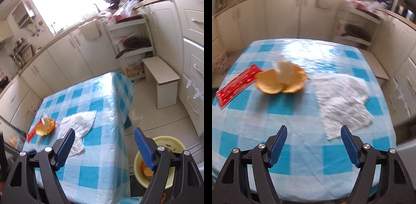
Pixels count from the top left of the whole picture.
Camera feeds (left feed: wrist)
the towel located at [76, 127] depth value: 30.4 cm.
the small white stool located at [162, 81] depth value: 49.3 cm.
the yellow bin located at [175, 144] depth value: 28.3 cm.
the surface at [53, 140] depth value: 30.8 cm.
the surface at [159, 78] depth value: 52.2 cm.
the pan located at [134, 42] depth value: 76.8 cm.
